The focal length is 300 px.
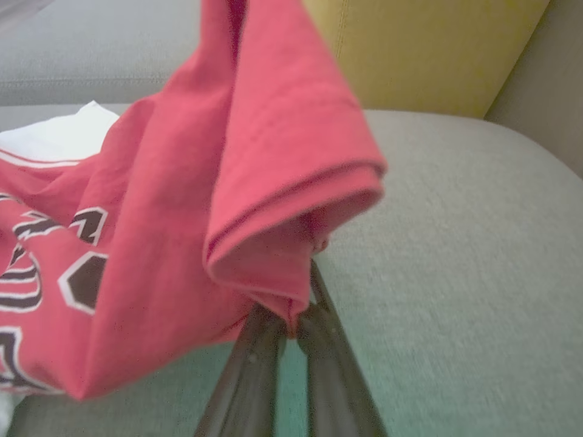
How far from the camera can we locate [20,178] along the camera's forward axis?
0.616 ft

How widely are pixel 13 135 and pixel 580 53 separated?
63.5cm

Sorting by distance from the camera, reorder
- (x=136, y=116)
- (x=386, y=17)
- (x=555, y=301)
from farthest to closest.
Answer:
(x=386, y=17) → (x=555, y=301) → (x=136, y=116)

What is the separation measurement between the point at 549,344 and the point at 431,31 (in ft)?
1.325

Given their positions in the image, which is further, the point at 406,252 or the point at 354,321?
the point at 406,252

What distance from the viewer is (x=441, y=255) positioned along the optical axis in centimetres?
20.7

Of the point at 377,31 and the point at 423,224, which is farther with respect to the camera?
the point at 377,31

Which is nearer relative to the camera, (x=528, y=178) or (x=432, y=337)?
(x=432, y=337)

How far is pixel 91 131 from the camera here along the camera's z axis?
257 millimetres

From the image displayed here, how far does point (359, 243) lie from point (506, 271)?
0.344 ft

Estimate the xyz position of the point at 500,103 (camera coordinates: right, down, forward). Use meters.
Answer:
(0.349, -0.192, 0.509)

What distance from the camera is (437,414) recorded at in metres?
0.139

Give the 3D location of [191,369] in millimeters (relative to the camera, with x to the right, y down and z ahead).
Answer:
(-49, 75, 141)

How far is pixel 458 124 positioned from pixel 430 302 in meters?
0.295

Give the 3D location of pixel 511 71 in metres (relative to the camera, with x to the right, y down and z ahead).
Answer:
(0.348, -0.233, 0.483)

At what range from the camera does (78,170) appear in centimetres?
18.8

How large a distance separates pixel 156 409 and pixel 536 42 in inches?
24.71

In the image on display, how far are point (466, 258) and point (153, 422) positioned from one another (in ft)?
0.694

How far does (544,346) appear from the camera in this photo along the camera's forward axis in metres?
0.168

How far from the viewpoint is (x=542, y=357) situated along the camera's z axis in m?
0.164

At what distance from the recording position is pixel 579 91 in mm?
392

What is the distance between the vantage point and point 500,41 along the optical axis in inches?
16.95

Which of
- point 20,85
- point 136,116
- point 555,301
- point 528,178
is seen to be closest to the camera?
point 136,116
